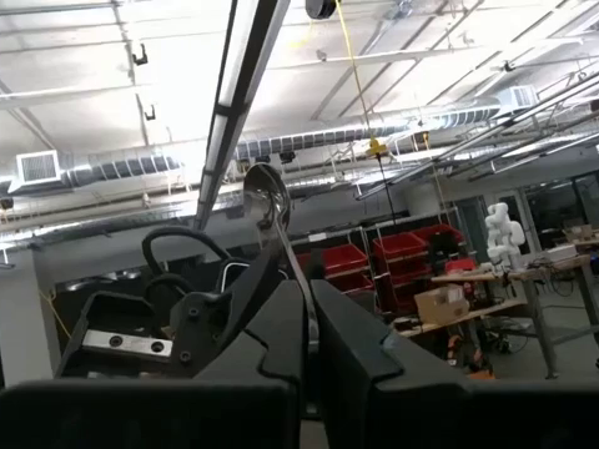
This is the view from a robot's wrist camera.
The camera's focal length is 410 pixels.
(1) I need to know which is nearer the camera, pixel (325, 329) or pixel (5, 313).
Solution: pixel (325, 329)
(2) I need to know which is nearer the camera, pixel (584, 84) or pixel (582, 372).
Solution: pixel (582, 372)
(3) I need to know which is nearer the camera, pixel (590, 100) or pixel (449, 358).
Solution: pixel (449, 358)
